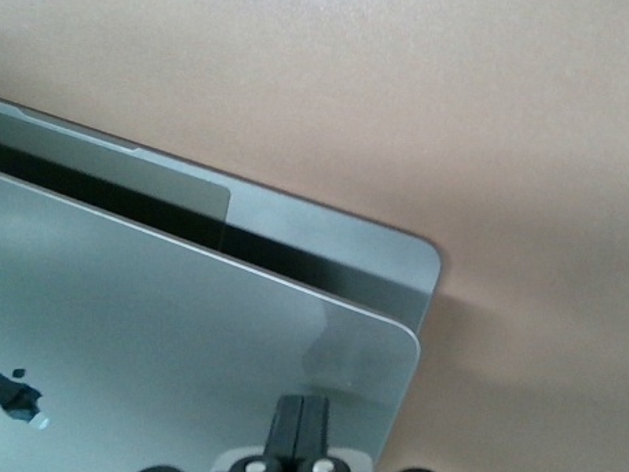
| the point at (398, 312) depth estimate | 199 millimeters. |
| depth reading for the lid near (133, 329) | 195 millimeters. |
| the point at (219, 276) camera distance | 176 millimeters. |
